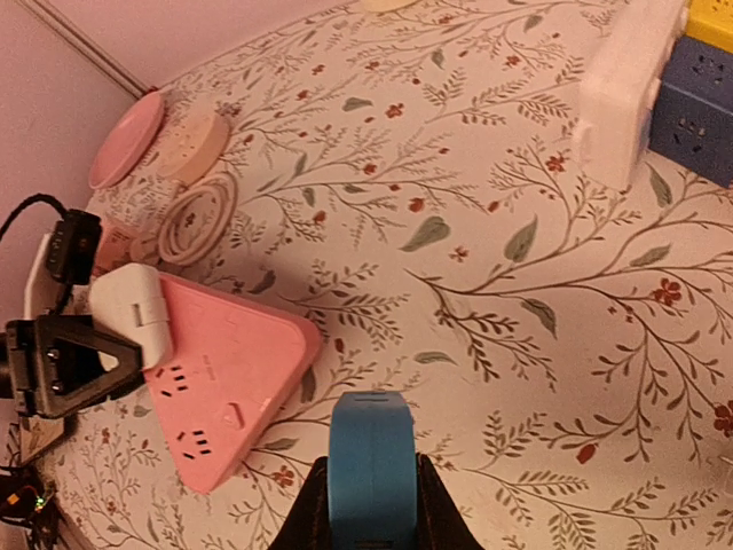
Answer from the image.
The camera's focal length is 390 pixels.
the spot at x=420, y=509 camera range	6.8 cm
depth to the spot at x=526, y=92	25.4 cm
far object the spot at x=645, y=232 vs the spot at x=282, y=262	the spot at x=282, y=262
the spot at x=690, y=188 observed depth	17.5 cm
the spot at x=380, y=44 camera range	35.7 cm
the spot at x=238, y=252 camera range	32.1 cm
